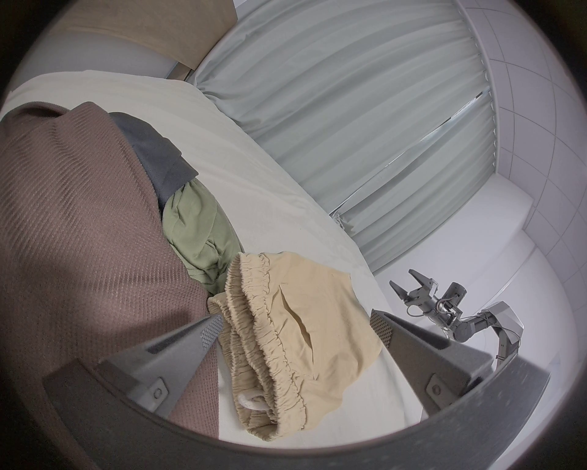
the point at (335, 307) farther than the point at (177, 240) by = 18.5 cm
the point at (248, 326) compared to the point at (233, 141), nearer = The point at (248, 326)
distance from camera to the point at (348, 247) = 106.2 cm
